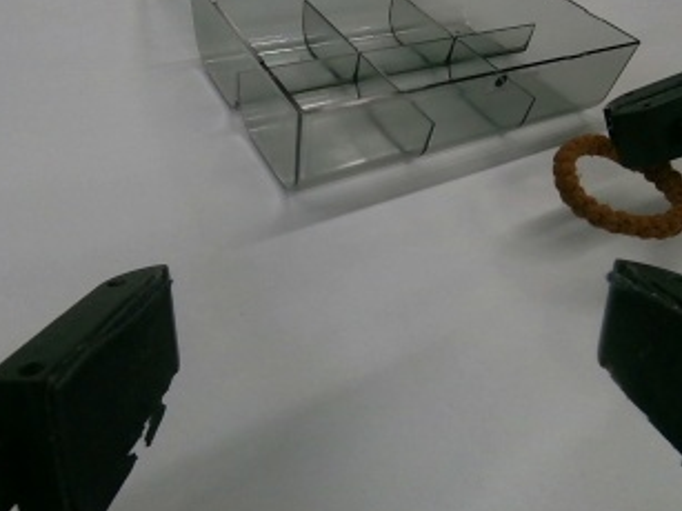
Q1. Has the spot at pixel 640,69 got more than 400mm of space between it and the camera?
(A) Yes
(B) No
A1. B

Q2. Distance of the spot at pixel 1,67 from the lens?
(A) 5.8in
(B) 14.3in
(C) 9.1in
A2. C

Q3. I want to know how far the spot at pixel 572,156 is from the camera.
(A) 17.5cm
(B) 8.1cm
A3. A

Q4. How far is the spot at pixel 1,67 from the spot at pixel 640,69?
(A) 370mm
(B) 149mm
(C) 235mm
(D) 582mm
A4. A

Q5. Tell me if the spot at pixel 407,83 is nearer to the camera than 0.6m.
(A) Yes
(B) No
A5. A

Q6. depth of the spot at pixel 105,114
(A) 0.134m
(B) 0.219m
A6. B

